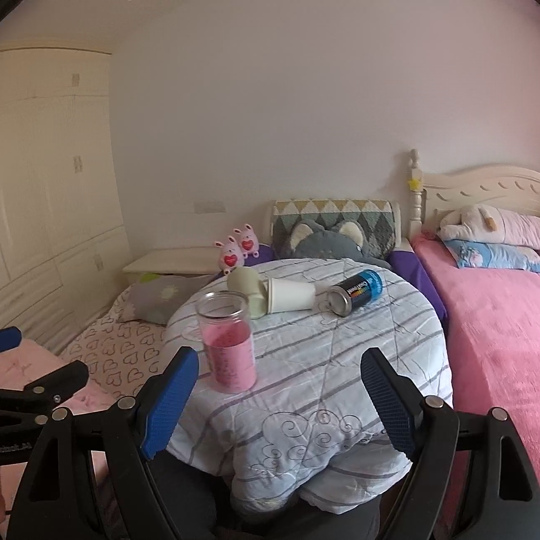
Question: How long would the white paper cup at pixel (286, 295) be if I held it up to a ruler, in centimeters? No need to be exact.
Answer: 9

Question: I'm wondering whether the white paper cup at pixel (286, 295) is less wide than 3 cm. (Y/N)
Answer: N

Question: How wide is the blue can, so I know how far to open the claw, in centimeters? No need to be exact.
Answer: 6

